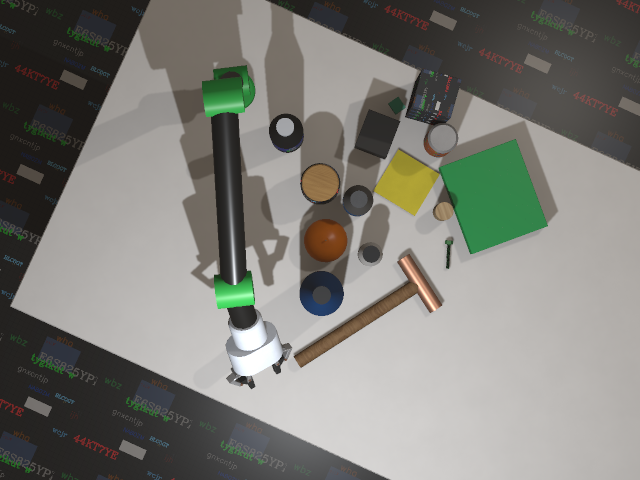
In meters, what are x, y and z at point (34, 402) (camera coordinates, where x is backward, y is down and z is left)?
(-3.956, 0.366, 0.643)

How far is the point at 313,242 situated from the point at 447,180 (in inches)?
10.42

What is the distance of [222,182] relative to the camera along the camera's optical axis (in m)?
2.64

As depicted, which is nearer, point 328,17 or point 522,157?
point 522,157

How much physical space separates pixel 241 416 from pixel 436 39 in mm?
957

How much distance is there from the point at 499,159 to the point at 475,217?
0.11 m

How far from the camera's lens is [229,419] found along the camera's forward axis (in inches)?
155.79

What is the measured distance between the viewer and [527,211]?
10.298ft

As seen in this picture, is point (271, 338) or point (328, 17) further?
point (328, 17)

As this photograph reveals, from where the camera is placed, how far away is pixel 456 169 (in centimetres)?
313.9

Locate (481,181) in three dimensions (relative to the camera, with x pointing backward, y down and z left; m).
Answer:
(-3.139, -0.104, -0.288)

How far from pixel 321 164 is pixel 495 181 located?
321 millimetres

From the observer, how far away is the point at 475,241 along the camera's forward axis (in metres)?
3.14

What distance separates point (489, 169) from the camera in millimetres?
3139

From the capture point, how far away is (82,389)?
12.982 ft

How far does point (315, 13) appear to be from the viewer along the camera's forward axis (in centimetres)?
396.7
